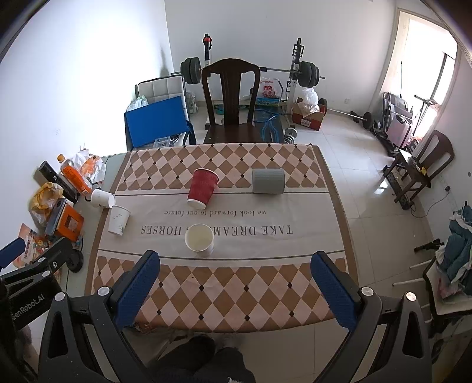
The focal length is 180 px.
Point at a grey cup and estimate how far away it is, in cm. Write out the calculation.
Pixel: (268, 181)
Endpoints: (252, 181), (285, 181)
Size in the image = 285 − 252 = 33 px
Real size ≈ 10.2 cm
Depth = focal length × real size ÷ size in the image = 180 × 10.2 ÷ 33 = 55.6 cm
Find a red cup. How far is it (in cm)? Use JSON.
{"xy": [203, 188], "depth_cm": 54.2}
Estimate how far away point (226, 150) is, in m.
0.724
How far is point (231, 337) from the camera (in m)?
0.842
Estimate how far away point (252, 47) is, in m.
1.549
